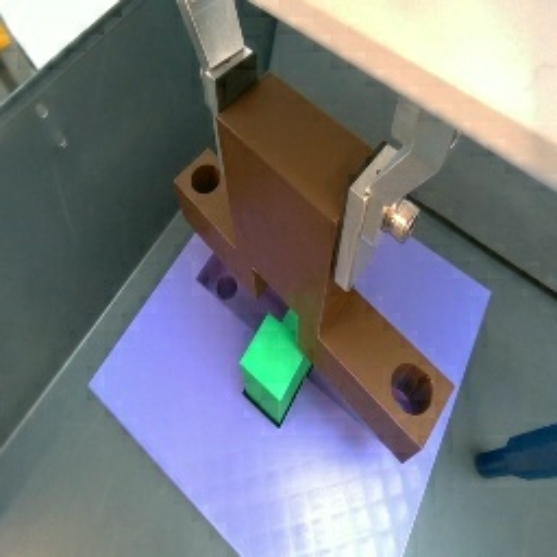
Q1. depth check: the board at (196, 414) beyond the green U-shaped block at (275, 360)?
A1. yes

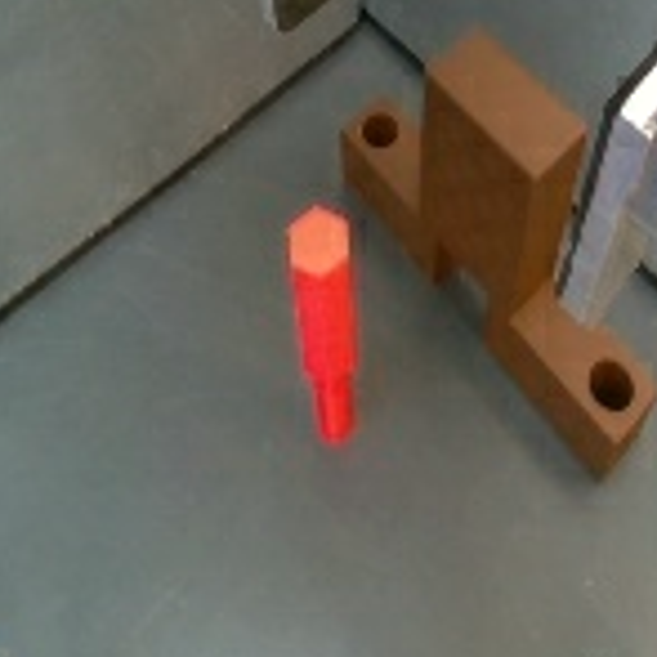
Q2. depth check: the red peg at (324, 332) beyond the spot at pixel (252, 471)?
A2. no

